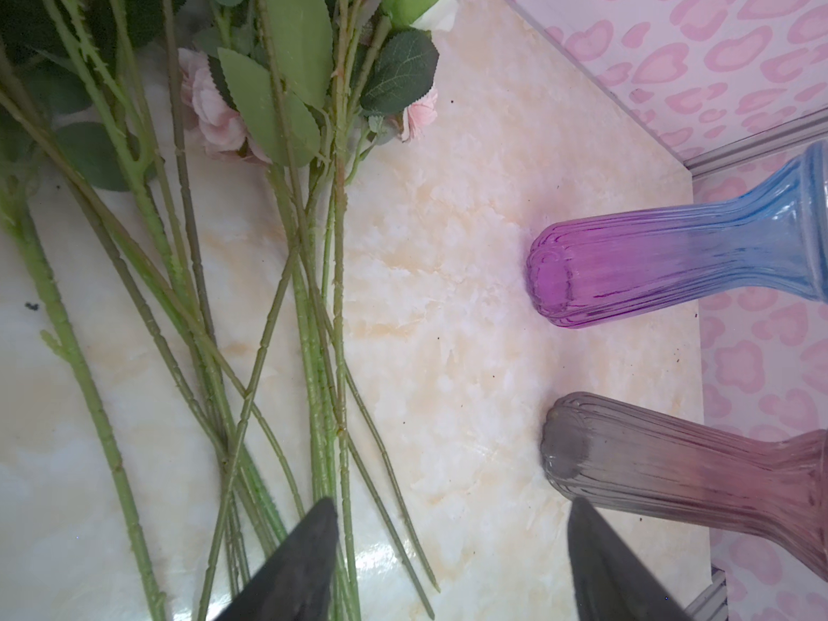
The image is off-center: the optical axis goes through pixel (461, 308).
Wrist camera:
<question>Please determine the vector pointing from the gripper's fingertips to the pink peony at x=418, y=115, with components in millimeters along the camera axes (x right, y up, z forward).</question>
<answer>-21, 179, 158</answer>
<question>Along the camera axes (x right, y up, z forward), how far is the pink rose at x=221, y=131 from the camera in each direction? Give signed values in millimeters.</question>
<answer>-123, 91, 196</answer>
